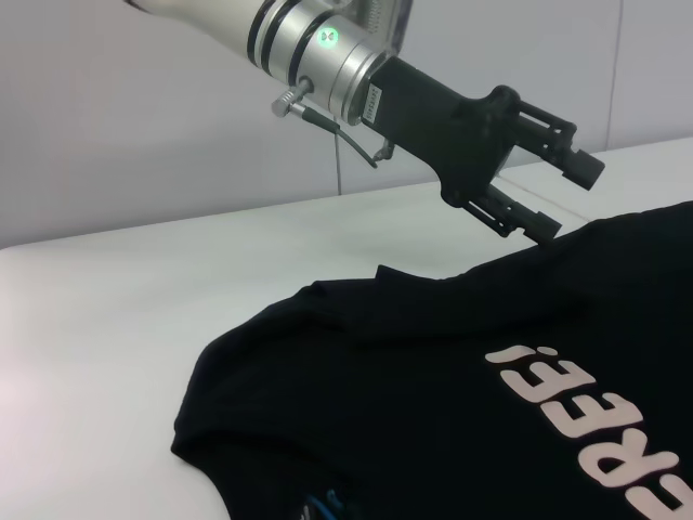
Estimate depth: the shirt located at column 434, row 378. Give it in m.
0.425 m.
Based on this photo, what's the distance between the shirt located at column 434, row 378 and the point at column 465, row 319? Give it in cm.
7.6 cm.
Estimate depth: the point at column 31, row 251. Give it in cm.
68.2 cm.
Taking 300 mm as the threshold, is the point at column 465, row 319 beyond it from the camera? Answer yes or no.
Yes.
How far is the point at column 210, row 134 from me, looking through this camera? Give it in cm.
73.4 cm.
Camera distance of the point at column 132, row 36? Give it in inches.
26.2 in.
